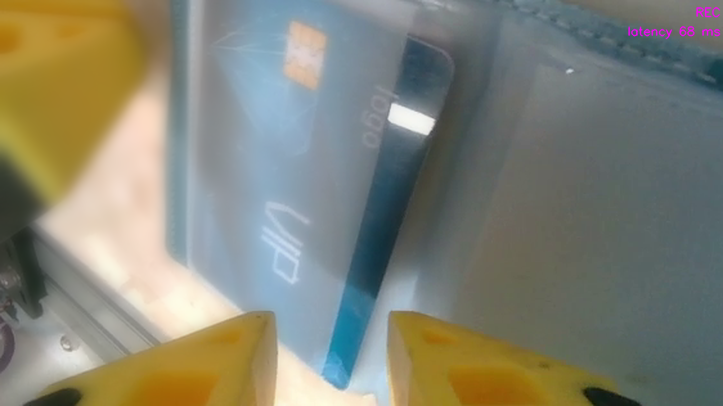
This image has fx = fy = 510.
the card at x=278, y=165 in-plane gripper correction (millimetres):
left 11; up 22
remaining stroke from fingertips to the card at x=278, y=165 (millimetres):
25
